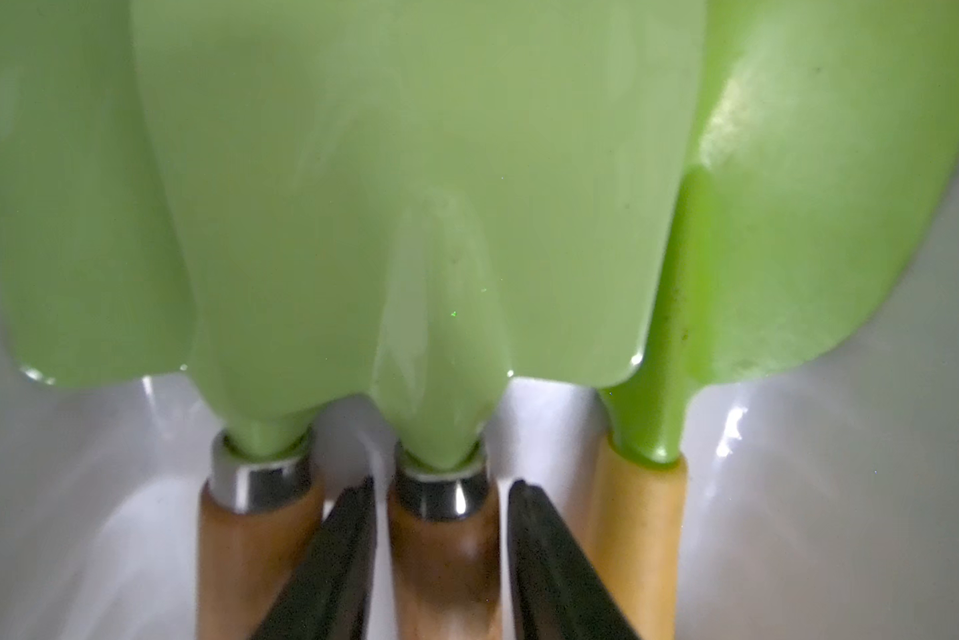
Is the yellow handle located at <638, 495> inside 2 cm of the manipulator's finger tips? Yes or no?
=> no
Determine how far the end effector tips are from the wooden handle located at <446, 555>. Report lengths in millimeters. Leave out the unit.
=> 17
